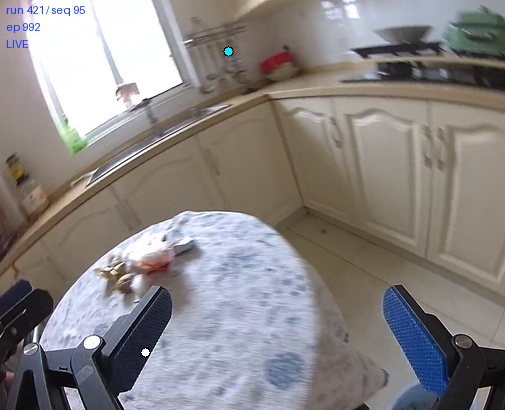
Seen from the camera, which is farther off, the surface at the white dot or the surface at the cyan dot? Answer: surface at the cyan dot
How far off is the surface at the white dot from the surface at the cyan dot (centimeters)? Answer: 177.5
